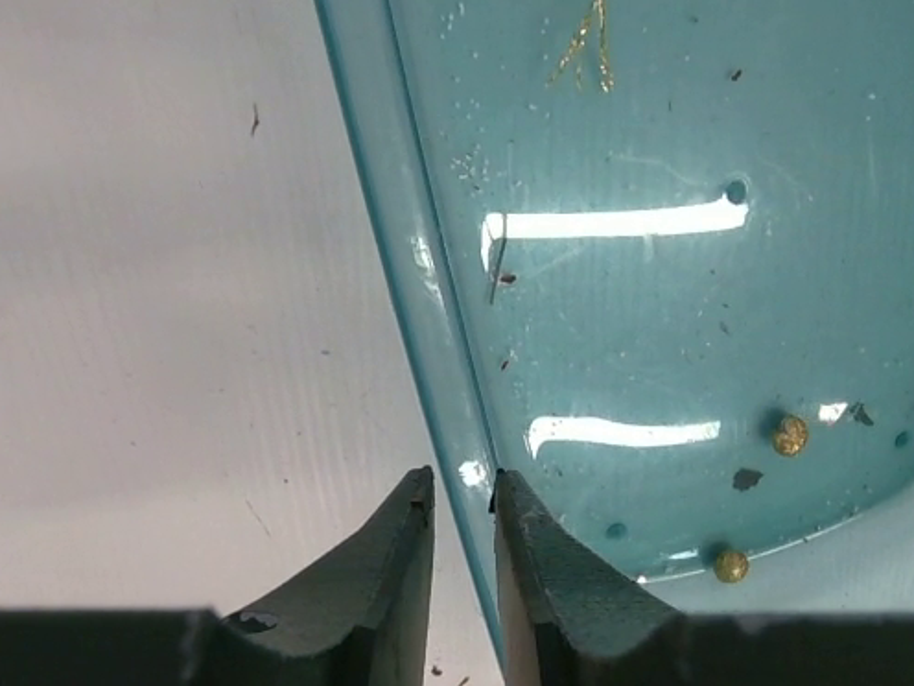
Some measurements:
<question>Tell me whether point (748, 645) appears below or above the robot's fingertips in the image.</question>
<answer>below</answer>
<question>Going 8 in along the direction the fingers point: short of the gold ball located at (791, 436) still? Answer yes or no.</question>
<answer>no</answer>
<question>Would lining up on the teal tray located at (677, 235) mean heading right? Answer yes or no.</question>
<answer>yes</answer>
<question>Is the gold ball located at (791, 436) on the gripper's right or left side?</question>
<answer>right</answer>
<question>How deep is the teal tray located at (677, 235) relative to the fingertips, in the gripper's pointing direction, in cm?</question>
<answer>12.5 cm</answer>
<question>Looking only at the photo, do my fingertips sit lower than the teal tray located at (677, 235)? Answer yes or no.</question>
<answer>yes</answer>
